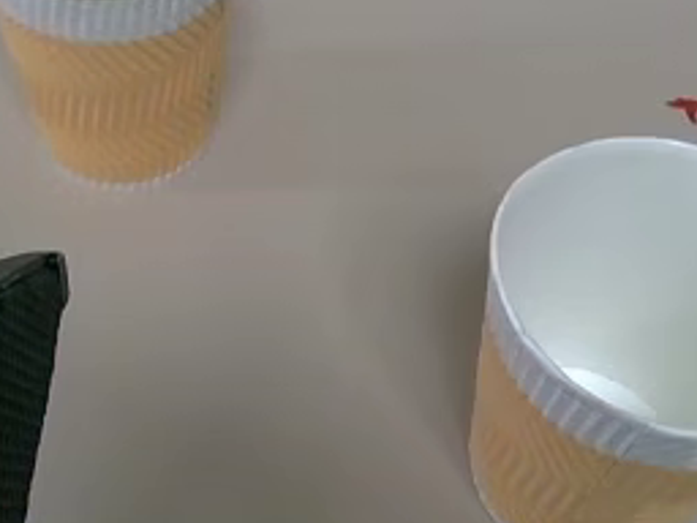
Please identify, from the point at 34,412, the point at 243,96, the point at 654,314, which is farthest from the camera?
the point at 243,96

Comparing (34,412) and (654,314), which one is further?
(654,314)

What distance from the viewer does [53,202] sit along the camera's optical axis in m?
0.320

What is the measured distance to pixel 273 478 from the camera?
27.4cm

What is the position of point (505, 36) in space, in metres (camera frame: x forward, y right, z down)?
(0.375, 0.054, -0.079)

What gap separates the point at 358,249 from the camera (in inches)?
12.51

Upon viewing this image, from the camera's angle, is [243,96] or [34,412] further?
[243,96]

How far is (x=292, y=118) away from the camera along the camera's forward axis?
0.347 metres

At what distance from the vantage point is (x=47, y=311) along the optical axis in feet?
0.325

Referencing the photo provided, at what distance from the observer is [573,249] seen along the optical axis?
251 millimetres

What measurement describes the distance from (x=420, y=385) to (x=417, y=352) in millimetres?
10

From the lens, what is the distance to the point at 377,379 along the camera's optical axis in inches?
11.51

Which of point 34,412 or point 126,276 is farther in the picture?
point 126,276

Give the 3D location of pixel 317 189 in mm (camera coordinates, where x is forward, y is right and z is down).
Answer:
(331, -10, -22)

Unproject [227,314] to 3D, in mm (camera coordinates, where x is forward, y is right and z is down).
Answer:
(302, -34, 15)

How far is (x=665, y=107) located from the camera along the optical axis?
1.176 feet

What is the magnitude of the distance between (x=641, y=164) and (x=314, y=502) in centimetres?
11.4

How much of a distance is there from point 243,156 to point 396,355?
8.4 centimetres

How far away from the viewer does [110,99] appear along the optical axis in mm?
288

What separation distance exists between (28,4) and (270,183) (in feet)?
0.323

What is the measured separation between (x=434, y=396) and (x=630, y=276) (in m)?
0.064

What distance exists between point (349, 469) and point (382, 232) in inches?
3.02

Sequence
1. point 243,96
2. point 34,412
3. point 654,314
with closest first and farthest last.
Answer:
point 34,412 < point 654,314 < point 243,96
